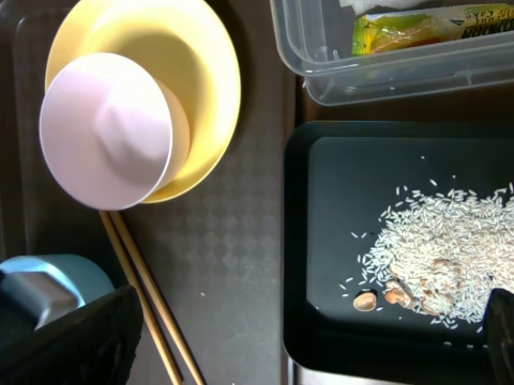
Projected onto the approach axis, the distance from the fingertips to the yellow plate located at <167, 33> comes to 250 millimeters.
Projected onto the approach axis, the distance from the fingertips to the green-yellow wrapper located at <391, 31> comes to 193 millimeters.
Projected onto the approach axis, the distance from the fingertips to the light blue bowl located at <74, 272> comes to 168 millimeters.
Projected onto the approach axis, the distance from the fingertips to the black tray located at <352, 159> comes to 189 millimeters.
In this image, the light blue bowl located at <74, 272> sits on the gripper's left.
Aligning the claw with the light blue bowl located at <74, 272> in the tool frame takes 203 millimeters to the left and 116 millimeters down.
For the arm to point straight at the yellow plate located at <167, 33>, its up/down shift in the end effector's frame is 71 millimeters up.
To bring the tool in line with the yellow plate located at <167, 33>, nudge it left.
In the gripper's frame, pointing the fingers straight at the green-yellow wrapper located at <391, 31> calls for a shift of 56 millimeters to the right and 72 millimeters up.
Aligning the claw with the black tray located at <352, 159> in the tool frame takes 34 millimeters to the right and 21 millimeters down.
